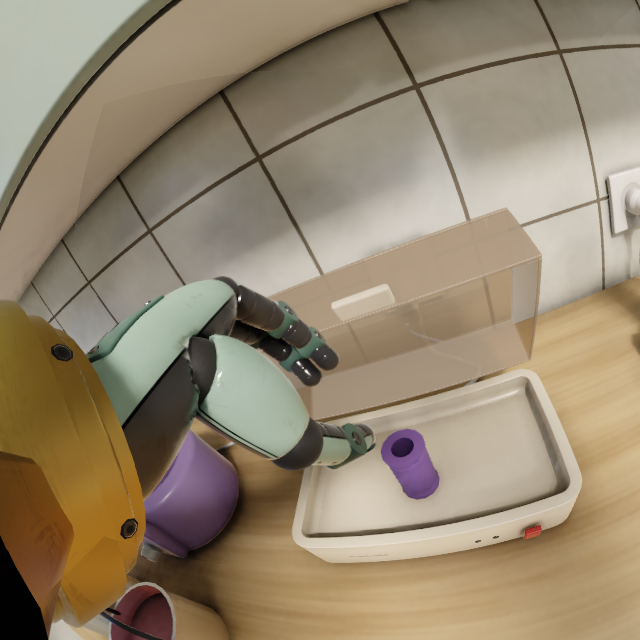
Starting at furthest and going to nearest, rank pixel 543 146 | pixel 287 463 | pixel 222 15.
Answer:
pixel 543 146 > pixel 222 15 > pixel 287 463

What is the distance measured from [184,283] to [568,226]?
554 mm

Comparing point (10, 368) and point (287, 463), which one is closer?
point (10, 368)

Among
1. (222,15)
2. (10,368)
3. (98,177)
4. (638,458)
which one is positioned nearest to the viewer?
(10,368)

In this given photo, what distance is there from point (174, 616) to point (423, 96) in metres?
0.574

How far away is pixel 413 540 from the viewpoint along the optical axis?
0.641 feet

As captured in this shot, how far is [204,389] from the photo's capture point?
0.073 m

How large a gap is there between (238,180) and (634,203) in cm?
52.2

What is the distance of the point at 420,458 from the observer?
21.8cm

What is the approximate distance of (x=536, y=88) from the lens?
0.785 ft

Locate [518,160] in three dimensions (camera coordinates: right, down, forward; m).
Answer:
(0.234, -0.188, 0.294)

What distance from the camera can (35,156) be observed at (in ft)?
0.534

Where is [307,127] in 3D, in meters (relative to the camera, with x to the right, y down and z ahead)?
(-0.014, -0.217, 0.316)

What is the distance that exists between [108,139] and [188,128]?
0.118m

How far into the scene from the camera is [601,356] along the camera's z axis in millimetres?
279

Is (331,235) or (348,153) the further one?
(331,235)

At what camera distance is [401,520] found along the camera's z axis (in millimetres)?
232

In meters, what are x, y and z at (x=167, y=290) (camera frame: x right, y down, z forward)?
(-0.241, -0.047, 0.465)

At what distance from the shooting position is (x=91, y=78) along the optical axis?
13.1 centimetres

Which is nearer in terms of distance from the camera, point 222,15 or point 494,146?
point 222,15

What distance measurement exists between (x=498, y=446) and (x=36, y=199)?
1.701ft

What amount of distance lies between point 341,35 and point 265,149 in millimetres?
163

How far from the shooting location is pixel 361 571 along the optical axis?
0.775 feet
